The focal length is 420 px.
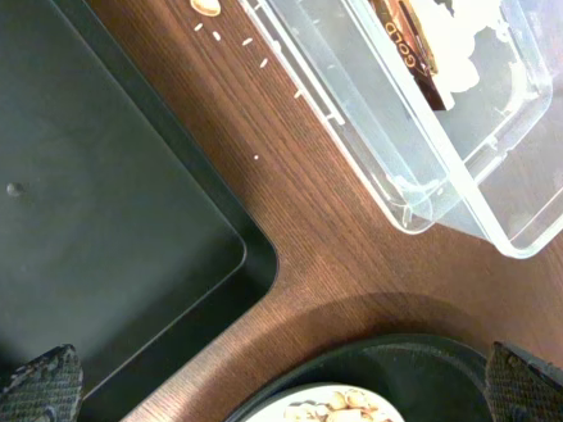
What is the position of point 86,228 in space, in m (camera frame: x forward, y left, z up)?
(0.253, 0.118, -0.011)

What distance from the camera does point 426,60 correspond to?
0.877 ft

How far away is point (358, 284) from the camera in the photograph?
0.33 m

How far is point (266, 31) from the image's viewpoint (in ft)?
0.89

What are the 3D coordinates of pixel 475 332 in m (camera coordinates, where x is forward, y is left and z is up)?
(0.375, -0.178, -0.112)

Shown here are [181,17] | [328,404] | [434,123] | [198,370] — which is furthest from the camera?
[328,404]

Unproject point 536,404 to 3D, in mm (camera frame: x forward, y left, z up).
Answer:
(75, -48, -36)

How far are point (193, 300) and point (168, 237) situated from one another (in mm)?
46

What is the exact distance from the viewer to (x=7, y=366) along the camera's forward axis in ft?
0.81

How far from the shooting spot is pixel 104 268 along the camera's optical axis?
0.849 ft

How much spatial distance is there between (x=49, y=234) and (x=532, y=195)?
0.30 metres

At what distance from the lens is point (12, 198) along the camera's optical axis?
0.24m

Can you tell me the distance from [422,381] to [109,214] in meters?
0.29

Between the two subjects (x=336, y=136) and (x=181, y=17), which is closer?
(x=181, y=17)

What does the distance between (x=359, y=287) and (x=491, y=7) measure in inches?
9.24

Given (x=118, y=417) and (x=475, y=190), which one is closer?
(x=475, y=190)

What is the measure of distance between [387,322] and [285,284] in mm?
100

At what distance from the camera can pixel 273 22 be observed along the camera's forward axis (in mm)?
271

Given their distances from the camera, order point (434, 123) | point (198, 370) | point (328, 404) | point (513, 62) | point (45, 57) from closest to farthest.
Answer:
point (434, 123)
point (45, 57)
point (198, 370)
point (328, 404)
point (513, 62)

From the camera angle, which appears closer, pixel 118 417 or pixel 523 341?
pixel 118 417

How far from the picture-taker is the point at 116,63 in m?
0.24

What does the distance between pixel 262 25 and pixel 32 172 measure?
0.544 feet

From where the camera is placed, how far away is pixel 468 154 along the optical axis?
34.0 cm
